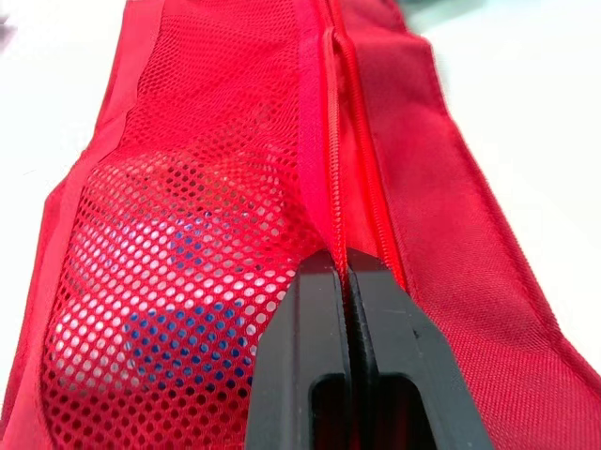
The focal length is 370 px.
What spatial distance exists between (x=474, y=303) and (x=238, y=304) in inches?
2.51

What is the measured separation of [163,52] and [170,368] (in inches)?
6.18

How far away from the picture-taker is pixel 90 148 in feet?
0.551

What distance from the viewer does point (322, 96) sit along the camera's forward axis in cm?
12.5

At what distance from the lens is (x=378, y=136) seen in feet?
0.422

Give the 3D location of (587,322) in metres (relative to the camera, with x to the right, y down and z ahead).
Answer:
(0.067, 0.023, 0.085)

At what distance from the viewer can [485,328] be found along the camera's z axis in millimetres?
96

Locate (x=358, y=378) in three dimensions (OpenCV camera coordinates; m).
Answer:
(0.010, 0.027, 0.065)

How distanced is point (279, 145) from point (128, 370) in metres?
0.081

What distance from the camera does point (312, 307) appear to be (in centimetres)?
6.8

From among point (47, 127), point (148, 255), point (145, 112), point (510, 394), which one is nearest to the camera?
point (510, 394)

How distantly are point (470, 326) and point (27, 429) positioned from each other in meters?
0.125

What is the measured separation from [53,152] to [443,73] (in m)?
0.215

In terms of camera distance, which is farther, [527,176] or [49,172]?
[49,172]

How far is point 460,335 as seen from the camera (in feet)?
0.314

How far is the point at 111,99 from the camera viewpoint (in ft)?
0.608

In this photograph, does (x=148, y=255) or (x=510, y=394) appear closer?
(x=510, y=394)

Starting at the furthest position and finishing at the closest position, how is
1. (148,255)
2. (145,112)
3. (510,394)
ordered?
(145,112)
(148,255)
(510,394)

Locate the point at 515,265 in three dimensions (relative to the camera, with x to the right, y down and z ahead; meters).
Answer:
(0.059, 0.011, 0.101)

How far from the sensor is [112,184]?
13.7 cm

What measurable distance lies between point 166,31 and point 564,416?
22.4cm

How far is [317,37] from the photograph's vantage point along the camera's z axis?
14.6 cm

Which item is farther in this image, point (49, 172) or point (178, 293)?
point (49, 172)
